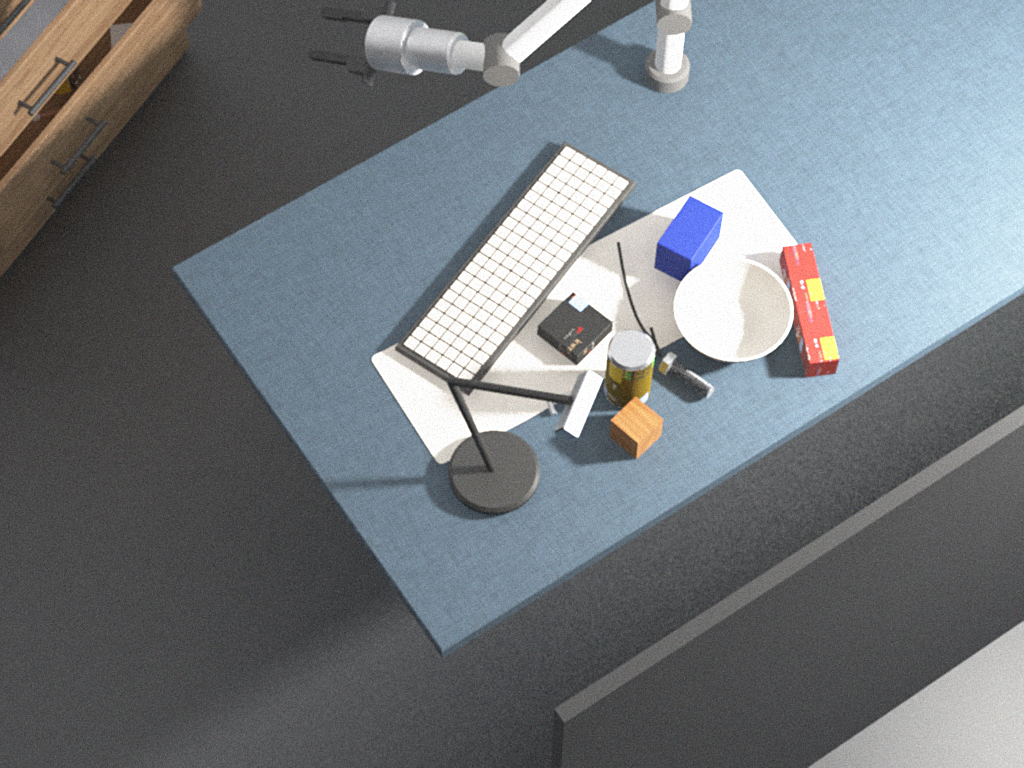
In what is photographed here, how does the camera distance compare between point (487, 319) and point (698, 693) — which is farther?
point (487, 319)

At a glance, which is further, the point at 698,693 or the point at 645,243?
the point at 645,243

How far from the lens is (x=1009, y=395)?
3.870 metres

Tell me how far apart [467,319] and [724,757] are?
723 mm

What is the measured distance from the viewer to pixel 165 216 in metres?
4.038

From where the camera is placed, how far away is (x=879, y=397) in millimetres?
3868

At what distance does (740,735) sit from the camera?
3.100 metres

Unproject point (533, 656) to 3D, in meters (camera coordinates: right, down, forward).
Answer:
(0.035, 0.445, 3.643)

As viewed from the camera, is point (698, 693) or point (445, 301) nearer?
point (698, 693)

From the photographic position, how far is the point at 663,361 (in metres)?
3.179

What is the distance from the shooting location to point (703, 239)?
3224 millimetres

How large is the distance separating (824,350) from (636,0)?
4.298ft

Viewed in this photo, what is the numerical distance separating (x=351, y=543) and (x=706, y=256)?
847 mm

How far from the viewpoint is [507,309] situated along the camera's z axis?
323.4 cm

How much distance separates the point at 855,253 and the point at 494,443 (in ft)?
2.045

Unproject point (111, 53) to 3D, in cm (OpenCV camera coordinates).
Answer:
(-69.0, -56.9, 384.3)

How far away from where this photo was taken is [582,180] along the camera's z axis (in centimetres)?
334.0

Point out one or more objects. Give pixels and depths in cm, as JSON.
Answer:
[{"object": "block", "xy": [688, 238], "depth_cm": 322.5}, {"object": "box", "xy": [575, 328], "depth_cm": 320.5}]
